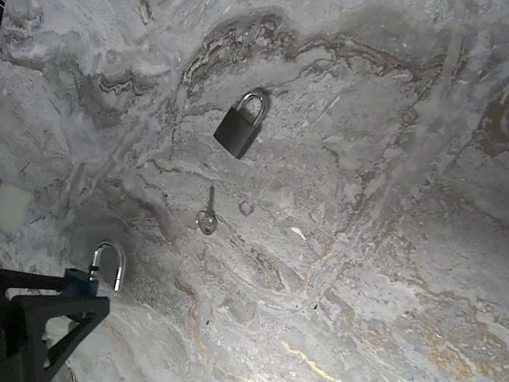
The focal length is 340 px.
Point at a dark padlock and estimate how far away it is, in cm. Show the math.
Location: (240, 125)
Edge pixels: (225, 148), (265, 90)
Span in pixels = sqrt((265 - 225)^2 + (148 - 90)^2) = 70 px
True span: about 5.5 cm
Distance = focal length * true span / span in pixels = 340 * 5.5 / 70 = 26.7 cm
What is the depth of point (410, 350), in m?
0.22
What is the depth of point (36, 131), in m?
0.43
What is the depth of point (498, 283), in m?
0.20
